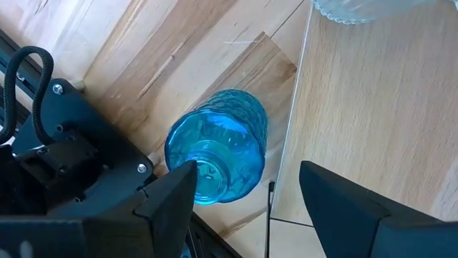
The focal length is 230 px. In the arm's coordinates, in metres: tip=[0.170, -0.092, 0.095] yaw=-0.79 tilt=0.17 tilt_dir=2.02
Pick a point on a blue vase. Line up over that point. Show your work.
Blue vase: pixel (217, 155)
Where the gripper would land: (254, 155)
Error right in the picture ≈ -0.018 m
Error up in the picture ≈ 0.004 m
Picture right, in the arm's axes = (cos(yaw), sin(yaw)) = (cos(-0.79), sin(-0.79)) = (0.704, -0.710)
Picture up, in the arm's axes = (-sin(yaw), cos(yaw)) = (0.710, 0.704)
Move = error right × picture right + error up × picture up = -0.018 × (0.704, -0.710) + 0.004 × (0.710, 0.704) = (-0.010, 0.016) m
Target = tip + move = (0.170, -0.092) + (-0.010, 0.016) = (0.160, -0.076) m
Length of the move = √((-0.010)² + 0.016²) = 0.019 m
Already lined up (within 0.02 m)? 0.019 < 0.02, so yes
